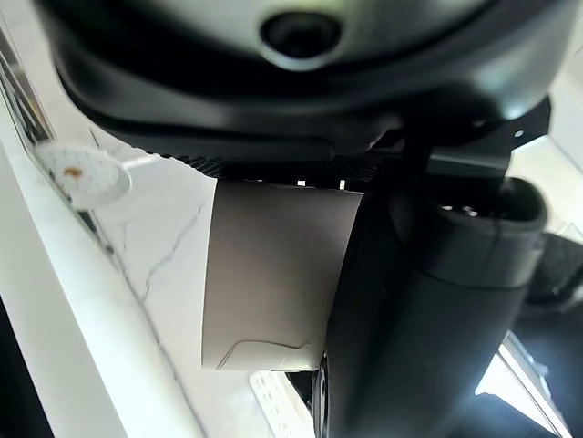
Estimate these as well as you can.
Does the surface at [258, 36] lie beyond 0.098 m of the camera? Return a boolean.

false

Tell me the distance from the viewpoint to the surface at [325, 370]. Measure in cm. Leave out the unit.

9

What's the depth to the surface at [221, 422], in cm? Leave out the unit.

63

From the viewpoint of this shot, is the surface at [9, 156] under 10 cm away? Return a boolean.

false

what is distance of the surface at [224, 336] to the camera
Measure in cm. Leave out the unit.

9

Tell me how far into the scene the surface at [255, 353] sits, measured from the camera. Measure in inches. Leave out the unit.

4

